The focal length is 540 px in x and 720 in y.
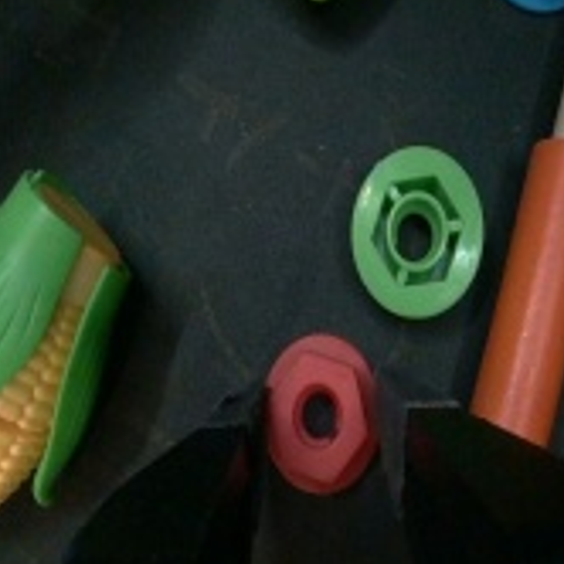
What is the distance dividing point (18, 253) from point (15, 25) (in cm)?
7.8

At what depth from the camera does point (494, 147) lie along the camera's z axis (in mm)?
145

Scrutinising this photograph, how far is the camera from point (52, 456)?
0.446 feet

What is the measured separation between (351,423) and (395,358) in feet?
0.066

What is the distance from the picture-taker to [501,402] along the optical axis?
0.128 metres

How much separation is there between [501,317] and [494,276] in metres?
0.012

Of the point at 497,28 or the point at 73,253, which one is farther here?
the point at 497,28

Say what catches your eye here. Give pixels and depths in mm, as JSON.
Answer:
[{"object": "red nut", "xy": [317, 409], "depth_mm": 143}, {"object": "orange handle", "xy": [555, 253], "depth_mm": 127}, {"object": "green nut", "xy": [412, 225], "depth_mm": 143}, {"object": "black table", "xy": [164, 107], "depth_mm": 161}]

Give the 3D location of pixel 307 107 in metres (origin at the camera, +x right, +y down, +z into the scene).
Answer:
(0.007, -0.037, 0.154)

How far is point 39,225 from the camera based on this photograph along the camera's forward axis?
0.123m

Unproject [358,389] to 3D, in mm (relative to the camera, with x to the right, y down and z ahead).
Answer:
(20, 21, 135)

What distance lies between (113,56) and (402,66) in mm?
86

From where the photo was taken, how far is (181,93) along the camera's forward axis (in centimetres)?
16.1

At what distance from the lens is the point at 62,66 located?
0.553 ft

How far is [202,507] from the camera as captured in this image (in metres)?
0.084

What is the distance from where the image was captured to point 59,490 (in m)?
0.156

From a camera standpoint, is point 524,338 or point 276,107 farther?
point 276,107
